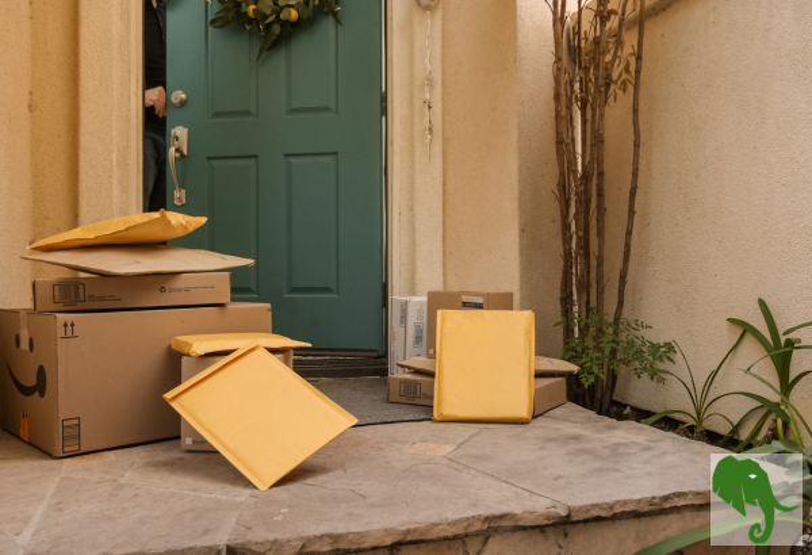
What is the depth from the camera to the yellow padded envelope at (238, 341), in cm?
144.0
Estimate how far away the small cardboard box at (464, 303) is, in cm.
201.6
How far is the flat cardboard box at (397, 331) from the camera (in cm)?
224.0
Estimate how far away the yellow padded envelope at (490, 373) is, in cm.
171.2
